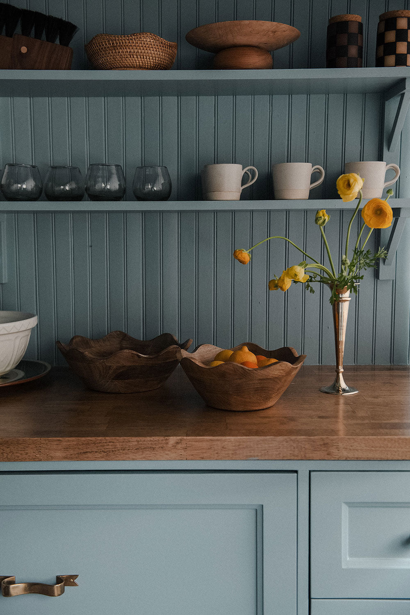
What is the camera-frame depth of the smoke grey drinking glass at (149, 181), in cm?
149.2
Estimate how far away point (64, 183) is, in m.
1.500
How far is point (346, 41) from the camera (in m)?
1.451
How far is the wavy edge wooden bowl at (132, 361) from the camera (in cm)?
135.1
